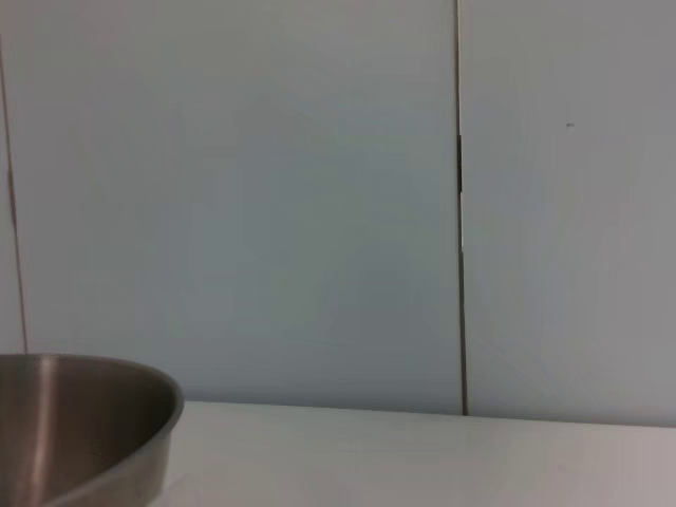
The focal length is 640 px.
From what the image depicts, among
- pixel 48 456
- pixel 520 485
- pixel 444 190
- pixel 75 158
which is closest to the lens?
pixel 48 456

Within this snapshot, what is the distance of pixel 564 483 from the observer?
0.410 meters

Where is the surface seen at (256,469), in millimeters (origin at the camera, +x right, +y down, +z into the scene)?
(-61, 148, 444)

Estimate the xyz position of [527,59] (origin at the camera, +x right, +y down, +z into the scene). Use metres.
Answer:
(0.130, -0.140, 0.460)

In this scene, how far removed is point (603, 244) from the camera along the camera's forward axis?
1.526 feet

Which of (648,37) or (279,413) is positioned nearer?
(648,37)

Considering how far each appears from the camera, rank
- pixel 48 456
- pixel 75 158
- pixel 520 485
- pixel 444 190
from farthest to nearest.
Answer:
pixel 75 158 > pixel 444 190 > pixel 520 485 > pixel 48 456

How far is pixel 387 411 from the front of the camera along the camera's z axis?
0.525 meters

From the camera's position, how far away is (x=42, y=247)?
23.31 inches

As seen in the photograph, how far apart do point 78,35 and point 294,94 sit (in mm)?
205

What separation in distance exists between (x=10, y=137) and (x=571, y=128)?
1.588ft

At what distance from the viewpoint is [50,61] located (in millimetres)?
567

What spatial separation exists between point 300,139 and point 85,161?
20.2 cm

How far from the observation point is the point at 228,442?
488 mm

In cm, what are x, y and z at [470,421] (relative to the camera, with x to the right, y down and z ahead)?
(9.7, 13.0, 49.8)

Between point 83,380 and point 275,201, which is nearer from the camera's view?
point 83,380

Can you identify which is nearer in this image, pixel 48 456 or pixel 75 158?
pixel 48 456

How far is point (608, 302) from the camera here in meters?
0.470

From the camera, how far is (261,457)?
461mm

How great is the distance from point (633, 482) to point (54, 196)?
1.692 ft

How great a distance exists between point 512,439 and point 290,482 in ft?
0.540

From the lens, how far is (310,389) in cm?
54.3

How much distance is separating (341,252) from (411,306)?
71mm
